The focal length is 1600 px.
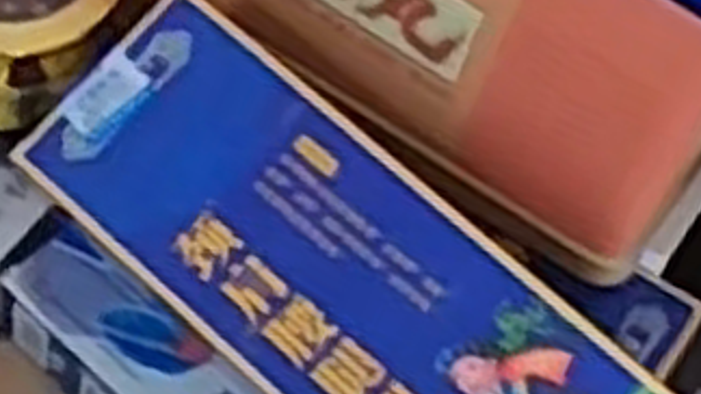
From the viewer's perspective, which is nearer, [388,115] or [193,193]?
[193,193]

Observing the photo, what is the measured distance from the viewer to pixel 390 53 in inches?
15.92

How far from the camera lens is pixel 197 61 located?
0.380 meters

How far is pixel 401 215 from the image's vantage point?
0.367 meters

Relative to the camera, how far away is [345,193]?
0.370 meters

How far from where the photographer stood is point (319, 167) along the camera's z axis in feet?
1.220

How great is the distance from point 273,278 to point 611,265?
0.092m

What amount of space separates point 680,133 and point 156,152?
0.121m

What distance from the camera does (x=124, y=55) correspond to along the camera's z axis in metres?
0.381

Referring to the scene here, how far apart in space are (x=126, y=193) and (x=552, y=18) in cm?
10.5

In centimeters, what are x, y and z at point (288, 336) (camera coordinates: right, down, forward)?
(-1.4, 3.1, 36.0)

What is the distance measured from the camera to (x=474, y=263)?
14.28 inches

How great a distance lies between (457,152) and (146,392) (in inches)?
3.88

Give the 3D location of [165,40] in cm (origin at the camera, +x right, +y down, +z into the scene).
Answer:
(-4.4, -3.7, 38.2)

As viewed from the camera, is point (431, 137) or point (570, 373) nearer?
point (570, 373)

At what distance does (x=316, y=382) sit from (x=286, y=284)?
0.024m

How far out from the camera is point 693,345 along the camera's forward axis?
0.420 m

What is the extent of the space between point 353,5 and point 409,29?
0.64 inches

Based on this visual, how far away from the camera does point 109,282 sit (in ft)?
1.329

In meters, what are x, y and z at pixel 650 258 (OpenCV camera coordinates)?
(0.077, 0.016, 0.426)
